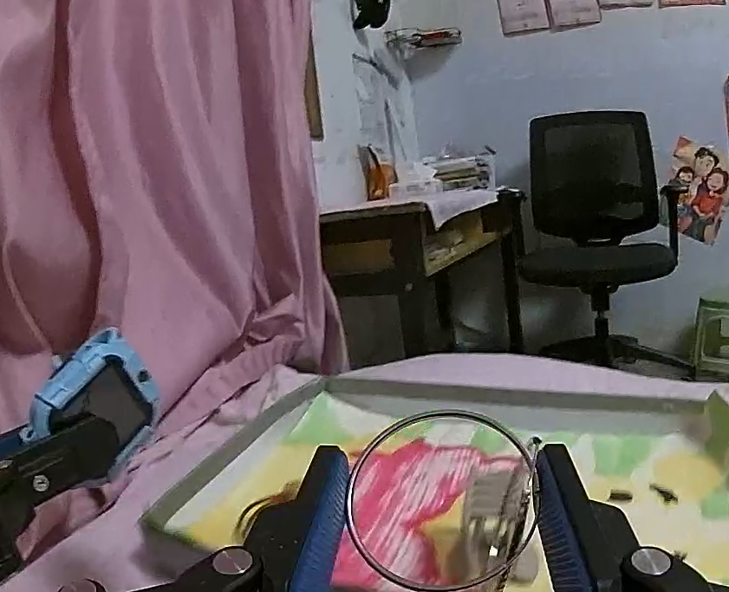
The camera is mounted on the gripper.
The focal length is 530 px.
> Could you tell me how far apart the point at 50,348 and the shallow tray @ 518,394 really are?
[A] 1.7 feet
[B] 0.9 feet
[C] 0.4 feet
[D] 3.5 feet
A
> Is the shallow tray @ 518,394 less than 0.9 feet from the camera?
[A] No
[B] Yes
A
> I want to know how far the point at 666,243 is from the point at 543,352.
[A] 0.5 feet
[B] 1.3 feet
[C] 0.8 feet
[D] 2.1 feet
D
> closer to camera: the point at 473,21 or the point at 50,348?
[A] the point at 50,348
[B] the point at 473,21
A
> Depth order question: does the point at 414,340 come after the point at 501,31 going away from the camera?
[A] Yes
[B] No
B
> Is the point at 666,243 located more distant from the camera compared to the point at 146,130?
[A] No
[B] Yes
B
